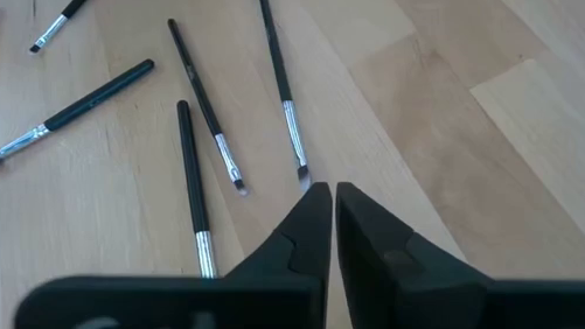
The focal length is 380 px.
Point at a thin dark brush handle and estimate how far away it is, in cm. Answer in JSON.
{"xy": [122, 82], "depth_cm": 25.0}
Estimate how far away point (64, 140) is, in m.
0.25
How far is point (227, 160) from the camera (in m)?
0.21
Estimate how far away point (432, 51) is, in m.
0.21
